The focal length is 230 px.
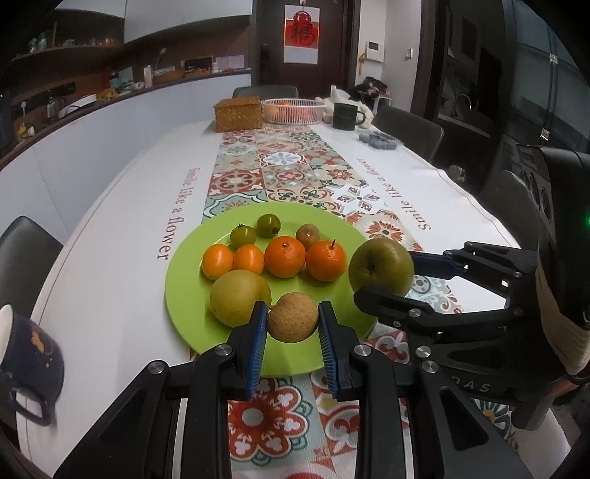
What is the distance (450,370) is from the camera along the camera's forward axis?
0.067 m

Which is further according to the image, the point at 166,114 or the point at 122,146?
the point at 166,114

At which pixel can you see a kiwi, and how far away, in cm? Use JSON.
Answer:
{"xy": [308, 235], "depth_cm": 24.0}

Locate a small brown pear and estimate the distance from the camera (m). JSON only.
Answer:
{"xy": [293, 317], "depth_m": 0.104}

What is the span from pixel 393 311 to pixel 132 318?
0.238m

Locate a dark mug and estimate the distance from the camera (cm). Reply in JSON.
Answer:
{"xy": [344, 116], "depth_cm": 67.3}

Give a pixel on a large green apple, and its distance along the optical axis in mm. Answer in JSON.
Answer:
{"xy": [381, 267], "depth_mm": 137}

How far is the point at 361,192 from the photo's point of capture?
0.376m

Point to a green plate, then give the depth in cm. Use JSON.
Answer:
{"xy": [184, 294], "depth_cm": 19.3}

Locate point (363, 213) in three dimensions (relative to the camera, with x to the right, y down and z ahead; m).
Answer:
(0.106, -0.056, 0.328)

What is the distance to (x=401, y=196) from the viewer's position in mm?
375

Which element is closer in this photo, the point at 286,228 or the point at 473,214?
the point at 286,228

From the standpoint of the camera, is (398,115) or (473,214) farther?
(398,115)

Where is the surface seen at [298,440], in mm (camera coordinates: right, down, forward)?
(5, 140, 123)

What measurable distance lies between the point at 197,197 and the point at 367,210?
0.277m

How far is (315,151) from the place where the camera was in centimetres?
51.1

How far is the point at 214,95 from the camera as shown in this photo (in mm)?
1356

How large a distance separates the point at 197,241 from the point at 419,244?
0.945ft

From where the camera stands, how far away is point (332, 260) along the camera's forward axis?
0.687ft

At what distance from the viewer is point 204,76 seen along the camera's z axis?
1233 millimetres

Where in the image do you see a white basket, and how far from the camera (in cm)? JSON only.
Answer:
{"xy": [293, 110], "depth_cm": 67.3}

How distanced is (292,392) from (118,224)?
0.363 metres

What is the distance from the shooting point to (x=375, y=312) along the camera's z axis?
133 mm
